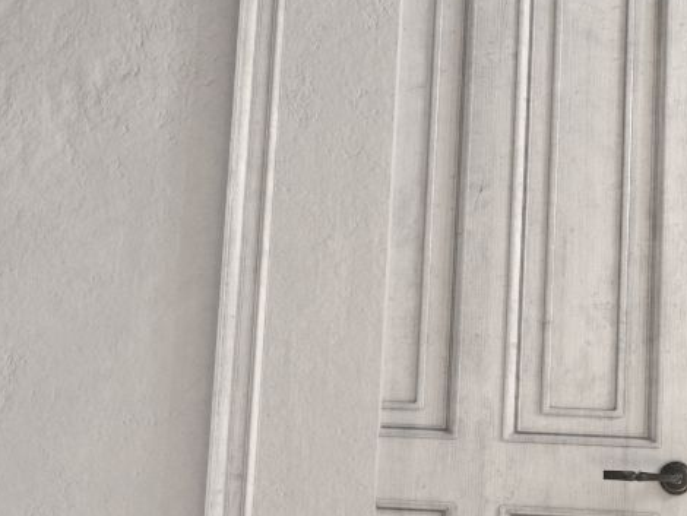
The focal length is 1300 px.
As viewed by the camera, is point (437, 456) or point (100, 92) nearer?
point (437, 456)

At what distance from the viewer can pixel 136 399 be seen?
3.33m

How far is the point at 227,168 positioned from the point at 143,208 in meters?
0.24

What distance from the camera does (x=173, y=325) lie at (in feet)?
11.0

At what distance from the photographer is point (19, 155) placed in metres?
3.52

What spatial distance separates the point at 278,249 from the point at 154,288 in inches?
13.4

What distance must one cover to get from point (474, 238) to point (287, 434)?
0.67 metres

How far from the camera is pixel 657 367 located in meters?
3.07

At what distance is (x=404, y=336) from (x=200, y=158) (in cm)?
71

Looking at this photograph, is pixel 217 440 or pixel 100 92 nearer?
pixel 217 440

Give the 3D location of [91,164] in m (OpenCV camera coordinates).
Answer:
(-0.66, -0.24, 3.47)

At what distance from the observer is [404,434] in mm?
3176

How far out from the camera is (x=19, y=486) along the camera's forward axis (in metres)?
3.37

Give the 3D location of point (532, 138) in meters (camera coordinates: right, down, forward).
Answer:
(0.48, -0.30, 3.25)

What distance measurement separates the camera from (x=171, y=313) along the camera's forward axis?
335 cm

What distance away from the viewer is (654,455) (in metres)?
3.04

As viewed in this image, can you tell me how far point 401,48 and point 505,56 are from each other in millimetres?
275

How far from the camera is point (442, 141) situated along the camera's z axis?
3.31 meters

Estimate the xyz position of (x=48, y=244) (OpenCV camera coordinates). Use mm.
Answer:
(-767, -33, 3459)

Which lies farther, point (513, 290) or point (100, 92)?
point (100, 92)

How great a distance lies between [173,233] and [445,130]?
0.75 meters
